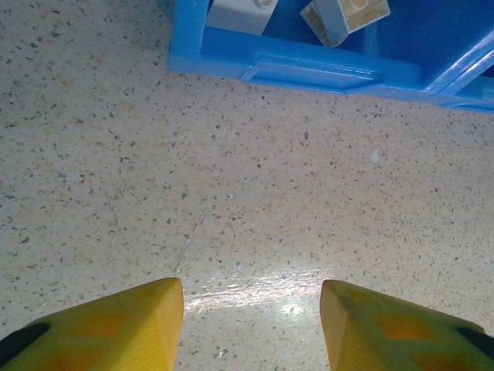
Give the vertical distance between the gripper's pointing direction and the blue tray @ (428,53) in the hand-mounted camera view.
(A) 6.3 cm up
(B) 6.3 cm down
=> (A)
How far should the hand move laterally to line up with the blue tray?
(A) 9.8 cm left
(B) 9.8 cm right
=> (B)
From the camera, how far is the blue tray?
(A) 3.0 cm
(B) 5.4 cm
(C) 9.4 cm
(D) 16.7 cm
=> (D)
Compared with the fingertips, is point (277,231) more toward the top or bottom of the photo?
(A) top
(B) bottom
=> (A)
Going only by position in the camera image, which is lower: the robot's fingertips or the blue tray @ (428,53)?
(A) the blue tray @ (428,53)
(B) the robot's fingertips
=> (B)
